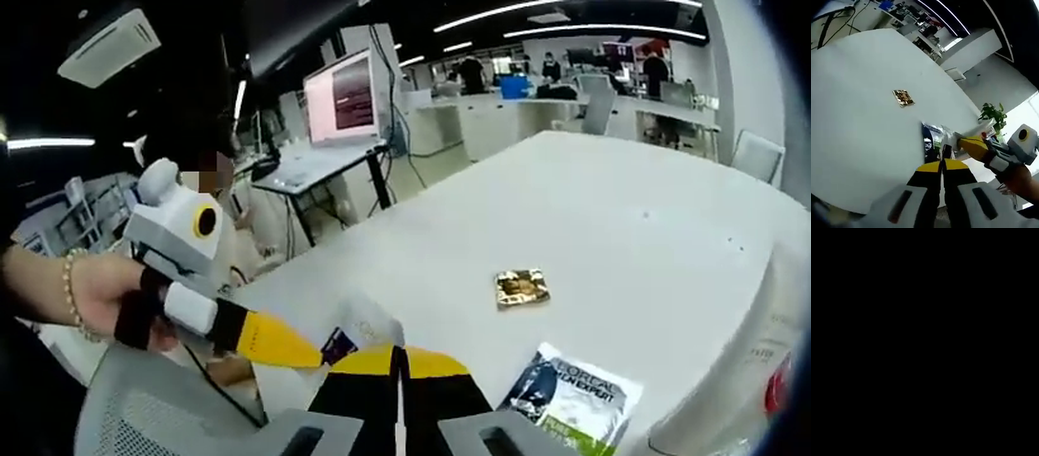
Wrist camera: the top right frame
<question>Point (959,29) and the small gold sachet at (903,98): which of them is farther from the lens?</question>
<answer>Of point (959,29) and the small gold sachet at (903,98), the more distant from the viewpoint is point (959,29).</answer>
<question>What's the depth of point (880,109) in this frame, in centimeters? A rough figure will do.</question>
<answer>Point (880,109) appears at a camera distance of 23 cm.</answer>
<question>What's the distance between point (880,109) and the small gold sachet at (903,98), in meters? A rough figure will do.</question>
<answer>Measured in 3D, the distance from point (880,109) to the small gold sachet at (903,98) is 0.10 m.</answer>
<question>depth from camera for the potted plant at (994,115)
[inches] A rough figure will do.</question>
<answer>In camera coordinates, the potted plant at (994,115) has a depth of 34 in.</answer>
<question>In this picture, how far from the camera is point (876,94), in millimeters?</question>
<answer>The distance from the camera to point (876,94) is 244 mm.</answer>
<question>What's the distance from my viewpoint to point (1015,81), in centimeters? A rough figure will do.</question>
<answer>Looking through the camera, point (1015,81) is about 193 cm away.</answer>
